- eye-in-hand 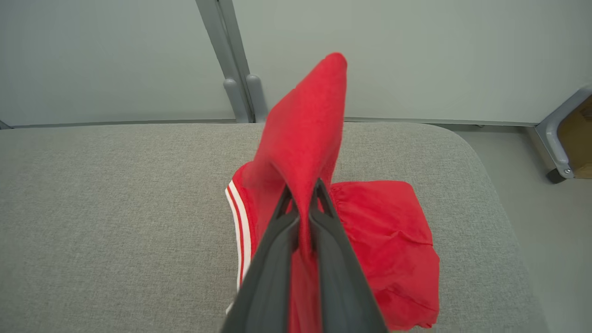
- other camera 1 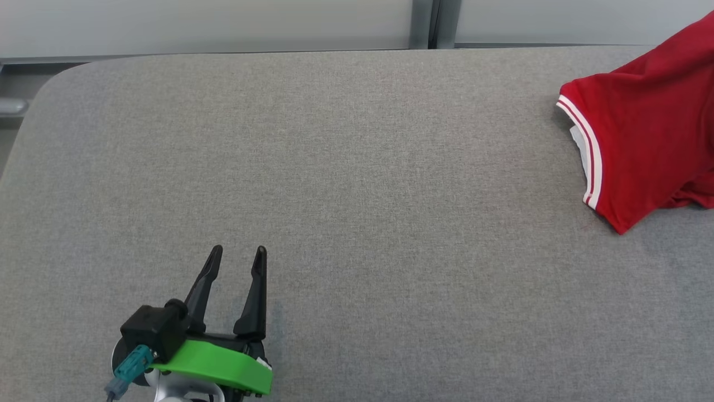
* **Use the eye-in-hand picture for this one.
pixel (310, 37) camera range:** 47 cm.
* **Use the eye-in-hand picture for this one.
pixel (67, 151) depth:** 33 cm.
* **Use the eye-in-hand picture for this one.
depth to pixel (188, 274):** 24 cm.
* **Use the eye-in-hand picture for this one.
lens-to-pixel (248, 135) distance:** 34 cm.
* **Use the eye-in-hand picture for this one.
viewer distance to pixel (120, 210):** 28 cm.
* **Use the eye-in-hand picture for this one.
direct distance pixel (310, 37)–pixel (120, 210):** 45 cm.
